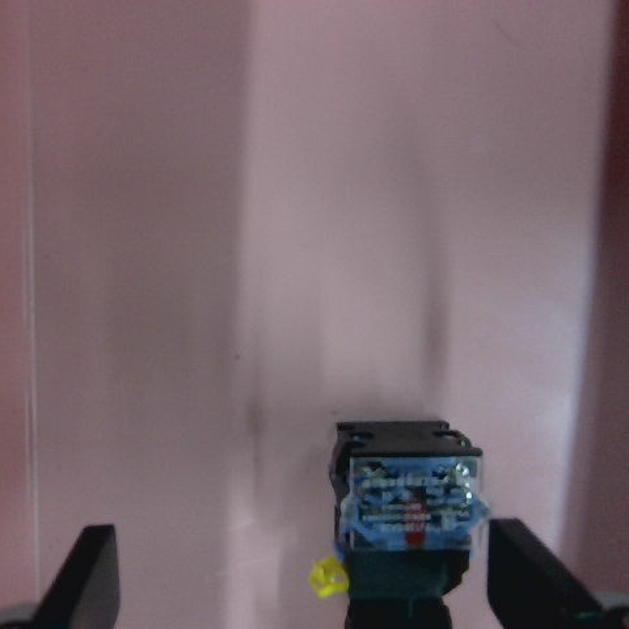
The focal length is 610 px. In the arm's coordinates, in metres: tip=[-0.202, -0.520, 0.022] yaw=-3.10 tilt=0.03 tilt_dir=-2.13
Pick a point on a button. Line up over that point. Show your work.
Button: at (408, 503)
Going straight down, the gripper lands at: (294, 511)
Offset right in the image ≈ 0.026 m
Offset up in the image ≈ 0.013 m
Image right, in the arm's axes = (cos(yaw), sin(yaw)) = (cos(-3.10), sin(-3.10)) = (-0.999, -0.042)
Image up, in the arm's axes = (-sin(yaw), cos(yaw)) = (0.042, -0.999)
Move = offset right × image right + offset up × image up = 0.026 × (-0.999, -0.042) + 0.013 × (0.042, -0.999) = (-0.025, -0.014) m
New position = tip + move = (-0.202, -0.520) + (-0.025, -0.014) = (-0.227, -0.534) m
Length of the move = √((-0.025)² + (-0.014)²) = 0.029 m
Lined up before the move (within 0.02 m)? 0.029 ≥ 0.02, so no
